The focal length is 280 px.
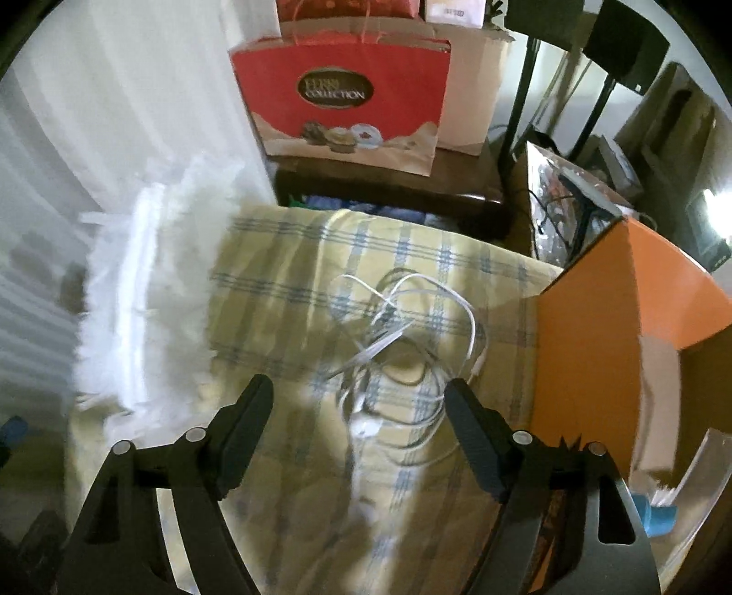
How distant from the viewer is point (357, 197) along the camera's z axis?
19.27 inches

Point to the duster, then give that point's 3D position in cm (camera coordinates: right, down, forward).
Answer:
(142, 292), at (-11.8, -0.6, 12.0)

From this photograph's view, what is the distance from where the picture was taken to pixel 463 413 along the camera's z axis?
0.090 metres

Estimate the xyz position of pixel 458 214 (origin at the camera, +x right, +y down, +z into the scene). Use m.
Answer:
(0.179, -0.161, 0.469)

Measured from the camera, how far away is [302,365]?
15.7 cm

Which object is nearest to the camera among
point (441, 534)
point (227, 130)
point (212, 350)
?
point (441, 534)

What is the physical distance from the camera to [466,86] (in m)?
0.331

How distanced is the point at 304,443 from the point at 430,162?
444 mm

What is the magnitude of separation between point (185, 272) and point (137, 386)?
3.06 inches

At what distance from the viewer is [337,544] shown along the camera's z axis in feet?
0.376

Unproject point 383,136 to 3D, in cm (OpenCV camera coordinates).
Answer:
(4.0, -26.6, 39.3)

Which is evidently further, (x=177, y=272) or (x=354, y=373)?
(x=354, y=373)

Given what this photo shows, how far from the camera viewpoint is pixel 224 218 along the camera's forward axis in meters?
0.142

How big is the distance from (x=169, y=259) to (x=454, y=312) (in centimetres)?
16.5

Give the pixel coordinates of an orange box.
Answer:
[608, 339]

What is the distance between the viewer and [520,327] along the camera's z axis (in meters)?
0.160

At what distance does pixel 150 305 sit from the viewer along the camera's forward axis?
12.1cm

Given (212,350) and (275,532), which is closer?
(275,532)

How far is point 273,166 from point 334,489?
20.73 inches

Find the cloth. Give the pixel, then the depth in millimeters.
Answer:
[293,256], 183 millimeters
